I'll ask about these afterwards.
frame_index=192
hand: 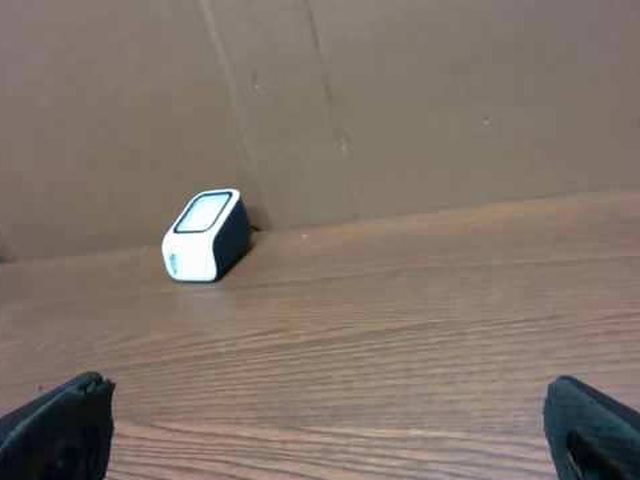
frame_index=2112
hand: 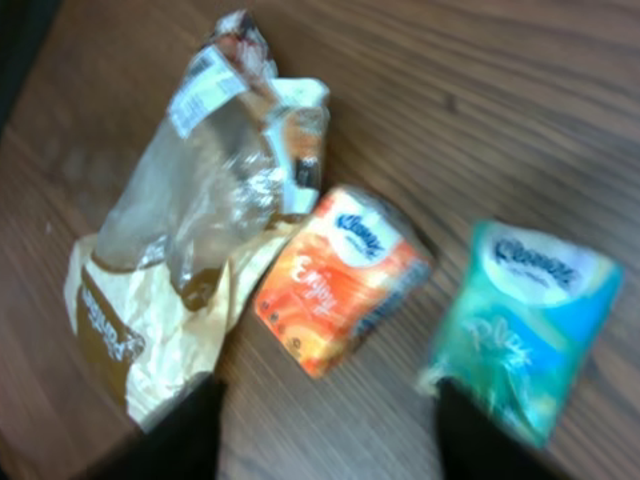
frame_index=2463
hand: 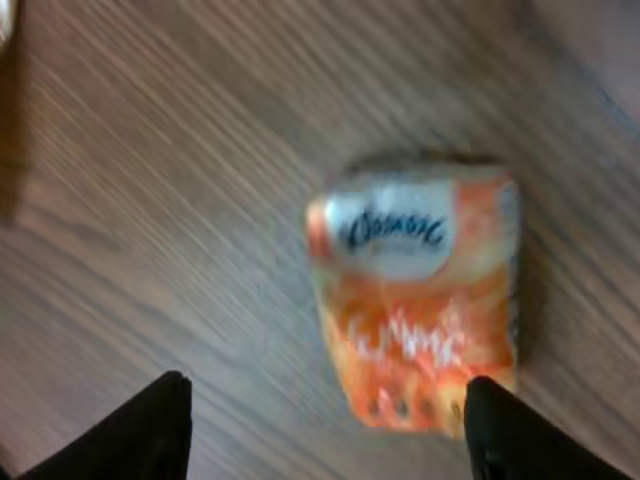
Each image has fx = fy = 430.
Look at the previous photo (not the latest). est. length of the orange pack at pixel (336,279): 80 millimeters.
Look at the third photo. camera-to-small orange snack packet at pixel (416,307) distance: 115 millimeters.
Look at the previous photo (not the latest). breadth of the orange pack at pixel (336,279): 52 millimeters.
